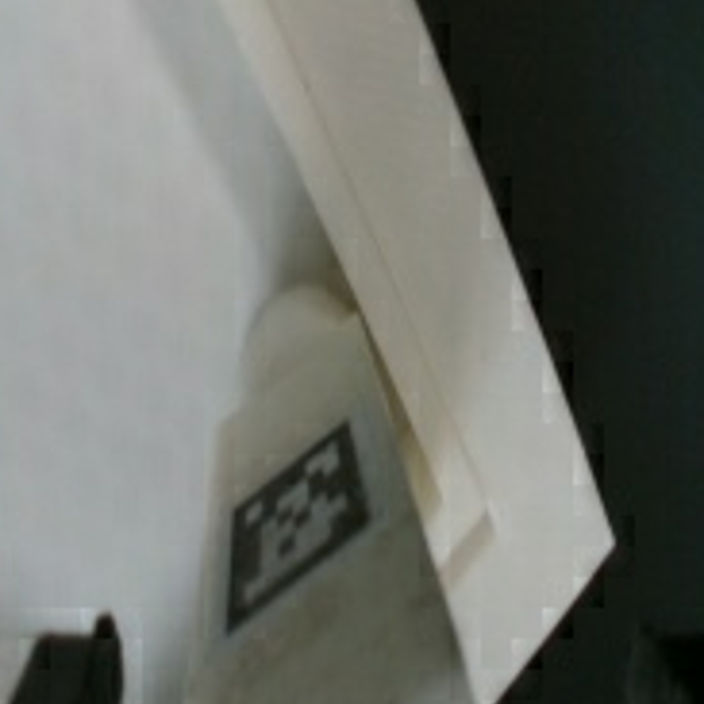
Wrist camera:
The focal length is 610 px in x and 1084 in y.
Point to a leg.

(305,540)

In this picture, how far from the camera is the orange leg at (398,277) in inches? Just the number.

No orange leg in view.

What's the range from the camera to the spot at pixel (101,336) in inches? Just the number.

5.2

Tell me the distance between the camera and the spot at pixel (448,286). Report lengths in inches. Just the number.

4.6

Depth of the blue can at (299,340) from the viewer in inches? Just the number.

No blue can in view.

